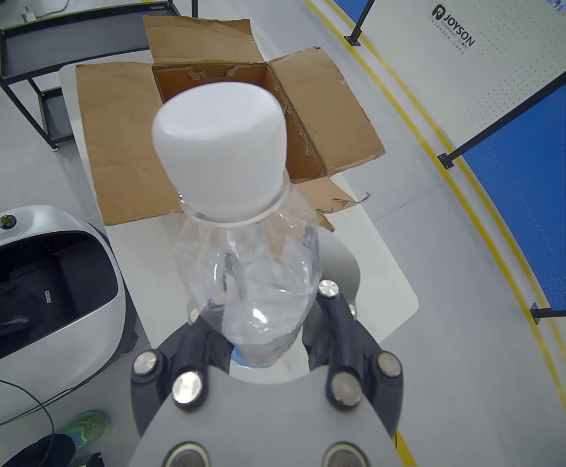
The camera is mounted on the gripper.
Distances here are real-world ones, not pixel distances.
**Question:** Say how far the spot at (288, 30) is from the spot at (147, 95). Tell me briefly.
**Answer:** I'd say 2130 mm.

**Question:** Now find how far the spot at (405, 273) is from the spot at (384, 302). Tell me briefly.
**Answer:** Looks like 945 mm.

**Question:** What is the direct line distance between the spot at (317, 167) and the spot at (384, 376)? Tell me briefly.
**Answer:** I'd say 374 mm.

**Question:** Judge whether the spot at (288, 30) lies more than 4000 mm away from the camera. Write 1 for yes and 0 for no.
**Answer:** 0

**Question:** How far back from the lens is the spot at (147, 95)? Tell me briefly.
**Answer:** It's 343 mm away.

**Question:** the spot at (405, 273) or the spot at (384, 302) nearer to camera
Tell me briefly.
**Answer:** That's the spot at (384, 302).

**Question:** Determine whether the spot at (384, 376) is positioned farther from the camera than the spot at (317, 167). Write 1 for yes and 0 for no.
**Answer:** 0

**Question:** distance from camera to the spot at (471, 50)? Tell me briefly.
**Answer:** Roughly 1143 mm.

